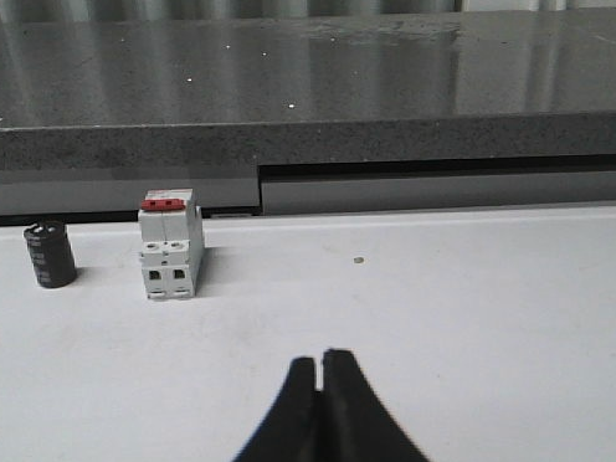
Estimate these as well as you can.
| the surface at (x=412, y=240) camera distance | 53.8cm |
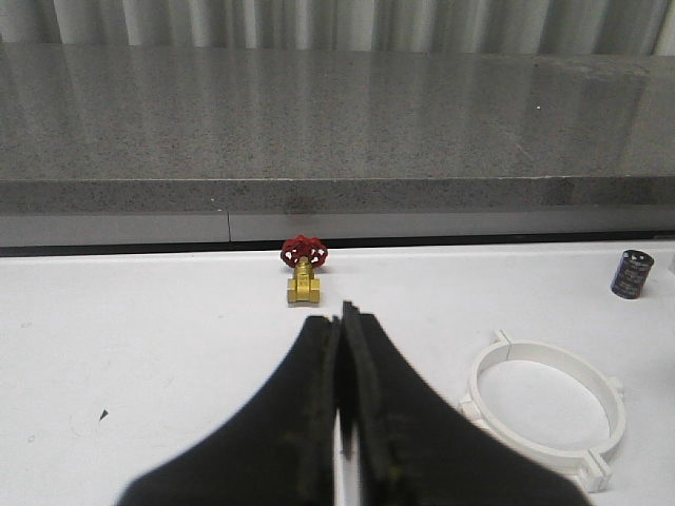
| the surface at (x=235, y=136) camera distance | 66.2cm |
